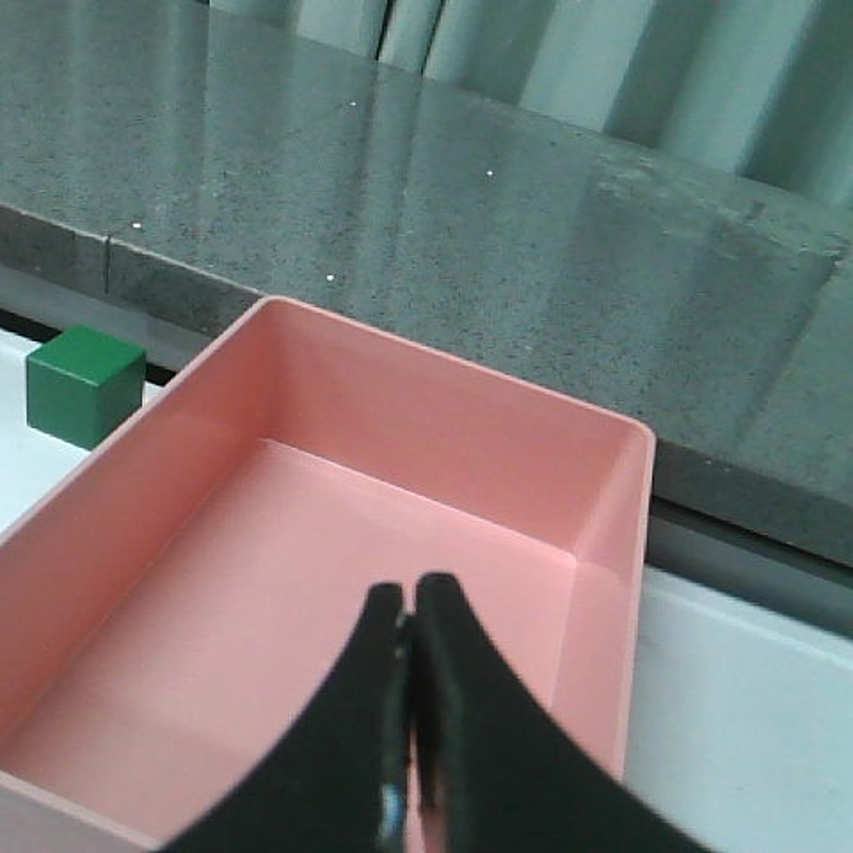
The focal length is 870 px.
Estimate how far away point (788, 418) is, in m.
0.559
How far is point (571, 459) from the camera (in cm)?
51.0
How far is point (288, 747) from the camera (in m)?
0.075
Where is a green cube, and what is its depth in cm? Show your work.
Location: (86, 374)
Opposite edges: (62, 437), (101, 334)
Size in the image = √((101 − 62)² + (437 − 334)²) = 110 px
Actual size ≈ 6.6 cm
Depth = focal length × actual size / size in the image = 870 × 6.6 / 110 = 52.2 cm
